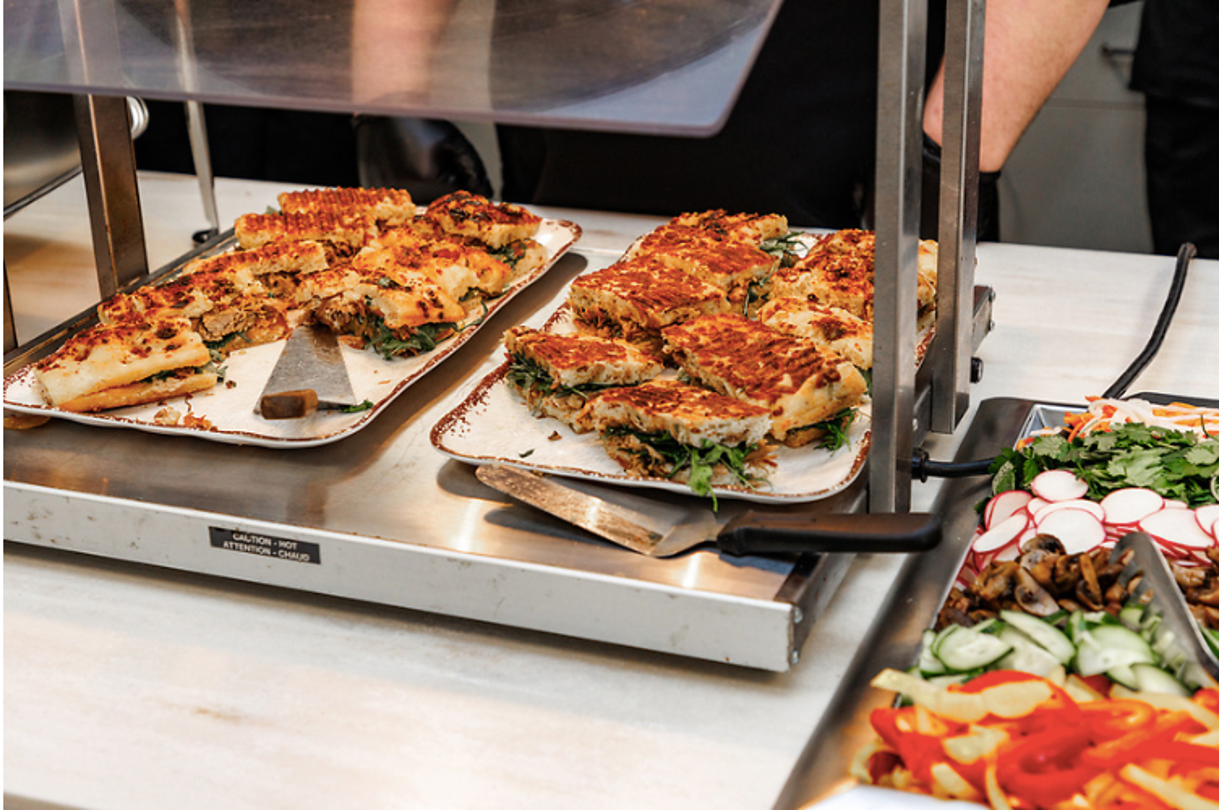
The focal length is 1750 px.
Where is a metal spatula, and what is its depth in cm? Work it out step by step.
Position in the image: (705, 528)
Edge pixels: (475, 473), (932, 545)
Apparent span = sqrt((932 - 475)**2 + (545 - 473)**2) = 463 px
Real span ~ 28.9 cm
Distance from the camera = focal length * real span / apparent span = 1750 * 28.9 / 463 = 109.2 cm
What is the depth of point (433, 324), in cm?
137.1
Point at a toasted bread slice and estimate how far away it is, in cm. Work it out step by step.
Position in the image: (767, 370)
Edge pixels: (663, 331), (856, 404)
Apparent span = sqrt((856 - 663)**2 + (404 - 331)**2) = 206 px
Real span ~ 14.1 cm
Distance from the camera = focal length * real span / apparent span = 1750 * 14.1 / 206 = 119.8 cm
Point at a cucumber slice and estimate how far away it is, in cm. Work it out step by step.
Position in the image: (1041, 634)
Edge pixels: (1002, 611), (1073, 655)
Apparent span = sqrt((1073 - 1002)**2 + (655 - 611)**2) = 84 px
Real span ~ 4.7 cm
Distance from the camera = focal length * real span / apparent span = 1750 * 4.7 / 84 = 97.9 cm
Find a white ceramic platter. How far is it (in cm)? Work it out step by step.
Position in the image: (582, 454)
Edge pixels: (436, 425), (859, 468)
Apparent span = sqrt((859 - 436)**2 + (468 - 425)**2) = 425 px
Real span ~ 29.3 cm
Distance from the camera = focal length * real span / apparent span = 1750 * 29.3 / 425 = 120.6 cm
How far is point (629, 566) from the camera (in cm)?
107.8
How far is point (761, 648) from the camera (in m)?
1.042
